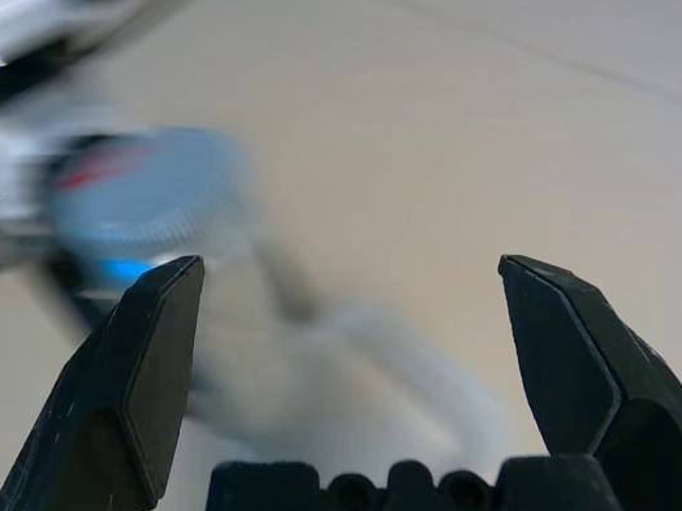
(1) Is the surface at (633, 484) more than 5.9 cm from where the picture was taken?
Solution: yes
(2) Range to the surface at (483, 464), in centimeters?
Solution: About 26.1 cm from the camera.
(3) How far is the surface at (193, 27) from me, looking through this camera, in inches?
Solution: 25.3 in.
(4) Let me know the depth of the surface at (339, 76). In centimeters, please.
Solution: The camera is 52.4 cm from the surface at (339, 76).
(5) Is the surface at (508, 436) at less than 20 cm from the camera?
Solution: no
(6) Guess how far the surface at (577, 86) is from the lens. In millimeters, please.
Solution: I'd estimate 480 mm.
